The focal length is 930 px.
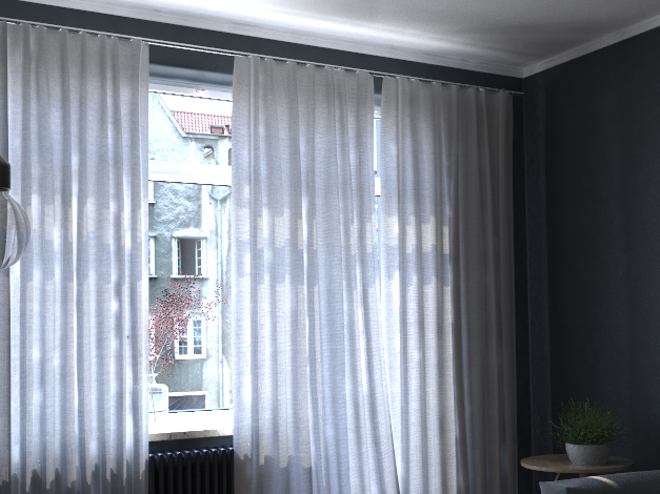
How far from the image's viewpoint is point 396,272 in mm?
5251

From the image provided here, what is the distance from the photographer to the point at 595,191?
539 centimetres

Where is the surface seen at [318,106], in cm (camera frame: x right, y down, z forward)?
(-6, -76, 513)

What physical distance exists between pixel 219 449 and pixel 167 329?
2.36ft

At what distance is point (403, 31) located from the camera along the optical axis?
5.25 meters

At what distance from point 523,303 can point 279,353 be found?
183 centimetres

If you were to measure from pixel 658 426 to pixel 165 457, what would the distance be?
8.50 feet

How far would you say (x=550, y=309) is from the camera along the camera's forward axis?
18.7ft

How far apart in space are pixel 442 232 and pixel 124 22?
2.06m

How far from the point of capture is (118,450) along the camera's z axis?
4436mm

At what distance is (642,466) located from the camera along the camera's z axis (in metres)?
4.98

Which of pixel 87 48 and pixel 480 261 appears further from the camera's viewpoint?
pixel 480 261

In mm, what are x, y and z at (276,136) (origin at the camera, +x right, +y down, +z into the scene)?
(-279, -580, 4942)

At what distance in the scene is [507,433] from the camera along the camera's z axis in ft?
17.9

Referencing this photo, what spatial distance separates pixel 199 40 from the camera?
16.5 feet

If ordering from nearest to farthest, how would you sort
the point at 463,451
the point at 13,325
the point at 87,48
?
1. the point at 13,325
2. the point at 87,48
3. the point at 463,451

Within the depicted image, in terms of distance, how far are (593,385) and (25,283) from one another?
3.16m

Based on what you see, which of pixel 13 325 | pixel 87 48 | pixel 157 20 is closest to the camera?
pixel 13 325

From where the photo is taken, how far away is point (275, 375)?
4.83 metres

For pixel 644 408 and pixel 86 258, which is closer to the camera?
pixel 86 258

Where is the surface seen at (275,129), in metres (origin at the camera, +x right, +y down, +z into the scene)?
(-0.28, -0.61, 4.94)

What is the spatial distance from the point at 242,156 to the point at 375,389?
56.5 inches

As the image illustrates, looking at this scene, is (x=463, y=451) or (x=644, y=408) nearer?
(x=644, y=408)
